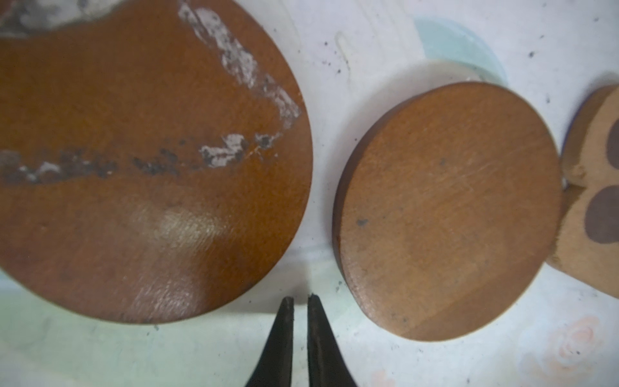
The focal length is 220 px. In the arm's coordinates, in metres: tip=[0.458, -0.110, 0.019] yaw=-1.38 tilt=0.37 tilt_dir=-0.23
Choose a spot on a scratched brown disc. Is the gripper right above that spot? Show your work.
Scratched brown disc: pixel (446, 216)
Where the gripper would land: (299, 312)
Gap right in the picture ≈ 0.063 m
Gap up in the picture ≈ 0.039 m
Picture right, in the arm's axes = (cos(yaw), sin(yaw)) = (cos(-1.38), sin(-1.38)) = (0.190, -0.982)
Picture up, in the arm's axes = (-sin(yaw), cos(yaw)) = (0.982, 0.190)
Move = gap right × picture right + gap up × picture up = 0.063 × (0.190, -0.982) + 0.039 × (0.982, 0.190) = (0.050, -0.054) m
New position = tip + move = (0.458, -0.110) + (0.050, -0.054) = (0.508, -0.164) m
Length of the move = √(0.050² + (-0.054)²) = 0.074 m
Lined up (within 0.02 m)? 0.074 ≥ 0.02, so no
